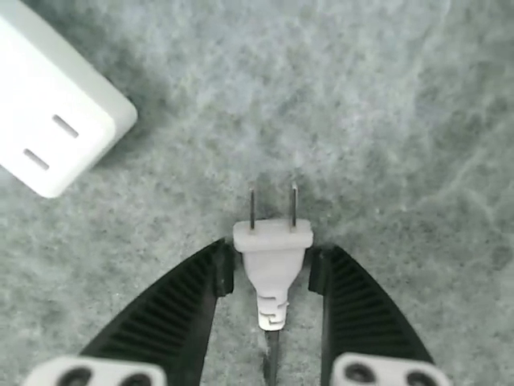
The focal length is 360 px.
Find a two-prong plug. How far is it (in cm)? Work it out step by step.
Pixel: (273, 240)
Opposite edges: (244, 266), (310, 245)
Size in pixels = √((310 - 244)² + (266 - 245)²) = 69 px
Actual size ≈ 2.2 cm
Distance from the camera = focal length × actual size / size in pixels = 360 × 2.2 / 69 = 11.5 cm
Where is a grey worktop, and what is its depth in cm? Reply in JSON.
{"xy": [401, 121], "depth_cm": 11.0}
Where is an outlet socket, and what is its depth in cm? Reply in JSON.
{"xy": [48, 121], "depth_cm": 9.4}
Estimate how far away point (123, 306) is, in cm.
13.7
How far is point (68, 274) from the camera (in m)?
0.131
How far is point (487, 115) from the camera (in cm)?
10.8
